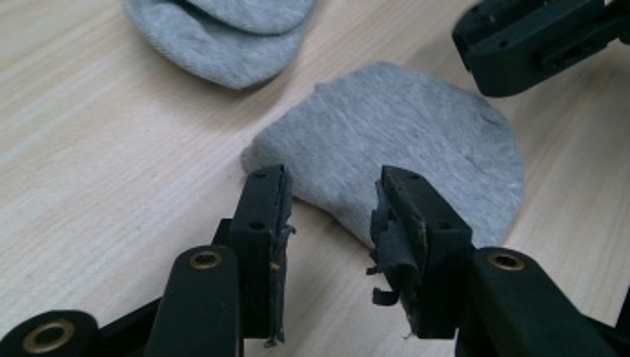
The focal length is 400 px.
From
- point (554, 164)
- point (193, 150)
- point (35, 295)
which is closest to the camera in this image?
point (35, 295)

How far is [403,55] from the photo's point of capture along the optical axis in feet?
0.60

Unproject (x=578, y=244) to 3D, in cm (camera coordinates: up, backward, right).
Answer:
(-2.5, -15.1, 9.8)

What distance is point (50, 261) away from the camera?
112 millimetres

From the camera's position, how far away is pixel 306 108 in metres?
0.13

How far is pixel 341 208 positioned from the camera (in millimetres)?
116

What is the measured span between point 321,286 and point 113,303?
61mm

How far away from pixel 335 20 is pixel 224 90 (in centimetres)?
6.8

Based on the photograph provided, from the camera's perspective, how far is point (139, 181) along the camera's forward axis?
13.0 cm

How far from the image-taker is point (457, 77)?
183mm

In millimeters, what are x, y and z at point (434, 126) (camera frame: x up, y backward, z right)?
(19, -143, 42)

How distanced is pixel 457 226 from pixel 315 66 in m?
0.12

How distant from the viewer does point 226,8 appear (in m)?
0.15

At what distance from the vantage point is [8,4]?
15.6 cm

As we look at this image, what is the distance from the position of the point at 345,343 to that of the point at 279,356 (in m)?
0.02

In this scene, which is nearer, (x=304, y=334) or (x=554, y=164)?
(x=304, y=334)

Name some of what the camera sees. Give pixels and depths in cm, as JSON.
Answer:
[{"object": "flat folded sock", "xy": [406, 135], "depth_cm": 13.7}]

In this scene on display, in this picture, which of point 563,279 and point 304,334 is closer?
point 304,334
